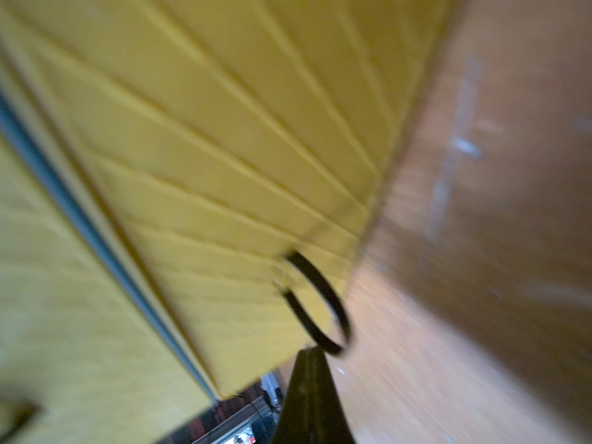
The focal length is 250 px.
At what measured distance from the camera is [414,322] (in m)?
0.09

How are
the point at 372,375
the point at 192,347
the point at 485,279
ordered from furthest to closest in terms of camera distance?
the point at 372,375
the point at 192,347
the point at 485,279

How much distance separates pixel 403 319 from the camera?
96 mm

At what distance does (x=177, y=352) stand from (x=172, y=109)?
0.242 ft

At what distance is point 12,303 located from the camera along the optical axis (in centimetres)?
4.7

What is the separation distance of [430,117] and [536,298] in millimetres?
46

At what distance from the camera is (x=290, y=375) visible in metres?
0.08

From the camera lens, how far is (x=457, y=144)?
0.06 m

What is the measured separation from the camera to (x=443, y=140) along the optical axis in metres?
0.06

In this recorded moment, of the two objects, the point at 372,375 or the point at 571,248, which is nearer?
the point at 571,248

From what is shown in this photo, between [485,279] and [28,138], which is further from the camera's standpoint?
[485,279]

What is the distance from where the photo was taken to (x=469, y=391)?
0.258ft

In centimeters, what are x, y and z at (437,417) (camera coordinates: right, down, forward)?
(5.6, 7.1, 9.6)

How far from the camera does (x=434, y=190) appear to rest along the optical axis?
6.8 cm

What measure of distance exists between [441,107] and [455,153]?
0.01 m

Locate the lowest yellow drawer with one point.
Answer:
(213, 134)

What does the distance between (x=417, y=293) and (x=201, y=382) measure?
0.10 m

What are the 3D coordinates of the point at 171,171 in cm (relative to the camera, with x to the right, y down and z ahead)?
(-2.3, -0.9, 4.6)
